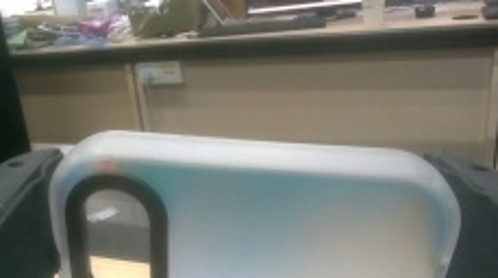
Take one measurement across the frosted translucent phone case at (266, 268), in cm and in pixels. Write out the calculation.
Physical size ≈ 6.8 cm
Opposite edges: (61, 268), (444, 268)
Apparent size = 444 − 61 = 383 px
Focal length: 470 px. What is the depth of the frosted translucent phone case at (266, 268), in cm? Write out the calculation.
Depth = focal length × physical size / apparent size = 470 × 6.8 / 383 = 8.3 cm
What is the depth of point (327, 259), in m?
0.082
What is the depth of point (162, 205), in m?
0.081
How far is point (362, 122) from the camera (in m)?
1.578
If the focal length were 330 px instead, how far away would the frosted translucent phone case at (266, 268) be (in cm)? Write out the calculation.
Depth = focal length × physical size / apparent size = 330 × 6.8 / 383 = 5.9 cm
